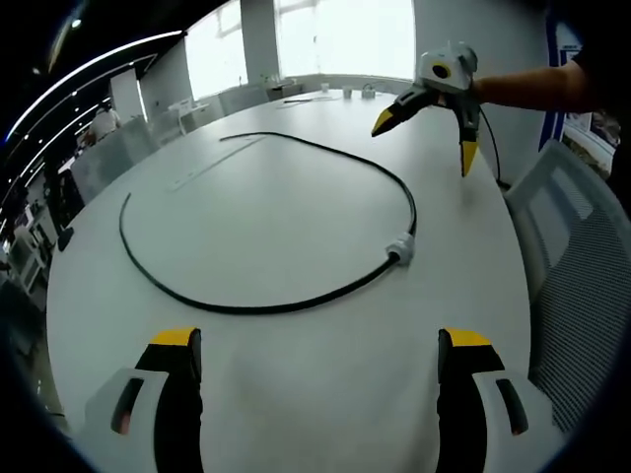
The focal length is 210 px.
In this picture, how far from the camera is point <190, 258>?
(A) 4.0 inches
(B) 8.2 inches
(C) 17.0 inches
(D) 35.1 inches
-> B
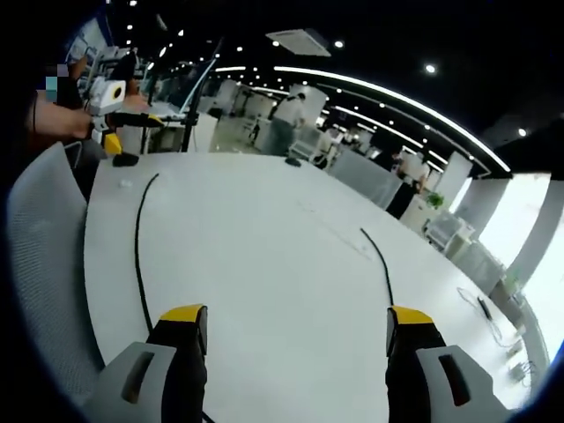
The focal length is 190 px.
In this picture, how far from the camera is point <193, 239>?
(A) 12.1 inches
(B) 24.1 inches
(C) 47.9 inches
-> A
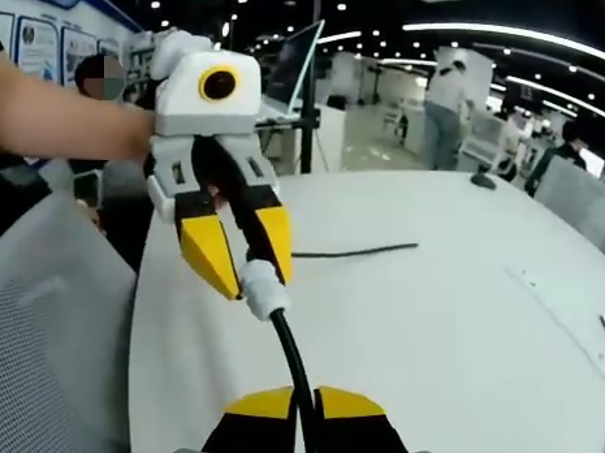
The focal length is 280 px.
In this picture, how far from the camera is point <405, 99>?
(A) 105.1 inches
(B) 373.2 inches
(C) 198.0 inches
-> C
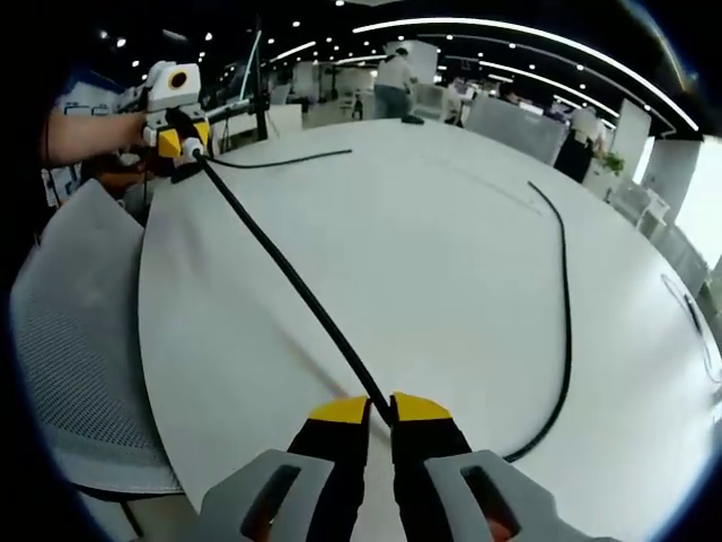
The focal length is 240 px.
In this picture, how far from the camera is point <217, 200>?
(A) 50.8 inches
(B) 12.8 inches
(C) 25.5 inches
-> B
